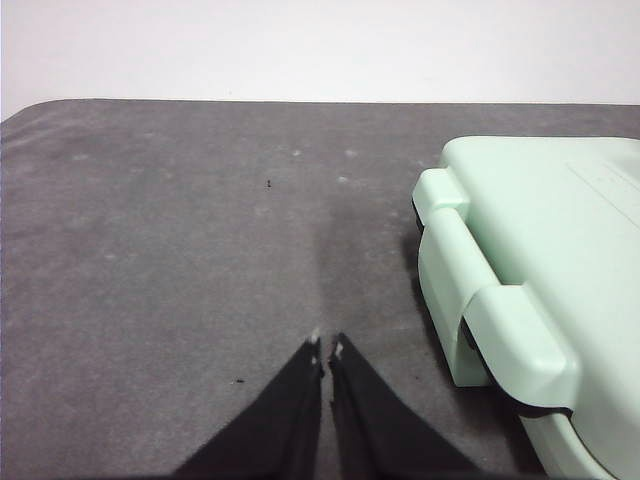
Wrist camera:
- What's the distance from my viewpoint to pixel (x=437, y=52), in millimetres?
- roughly 654 millimetres
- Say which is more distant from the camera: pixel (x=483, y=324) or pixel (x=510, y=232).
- pixel (x=510, y=232)
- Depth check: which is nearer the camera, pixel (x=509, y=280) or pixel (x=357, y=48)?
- pixel (x=509, y=280)
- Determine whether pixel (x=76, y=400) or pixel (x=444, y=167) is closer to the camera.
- pixel (x=76, y=400)
